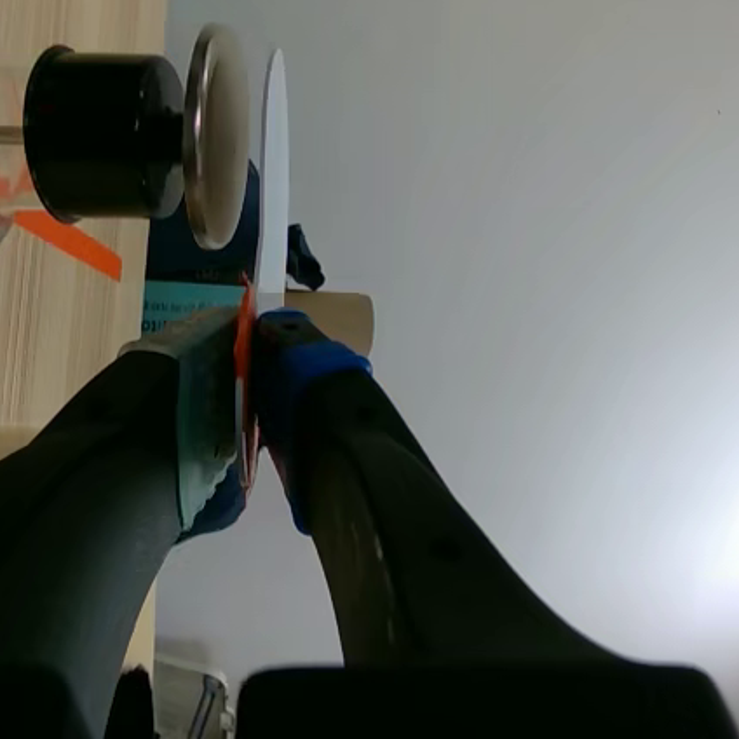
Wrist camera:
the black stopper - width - 3.3 cm.
